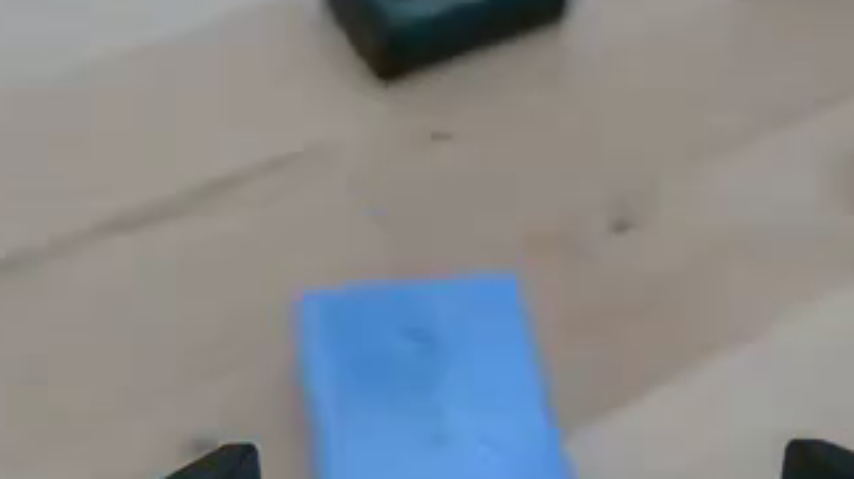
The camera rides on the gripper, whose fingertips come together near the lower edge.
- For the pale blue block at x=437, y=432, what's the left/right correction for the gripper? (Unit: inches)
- 0.4 inches to the left
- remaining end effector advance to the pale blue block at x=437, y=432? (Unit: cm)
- Roughly 4.7 centimetres
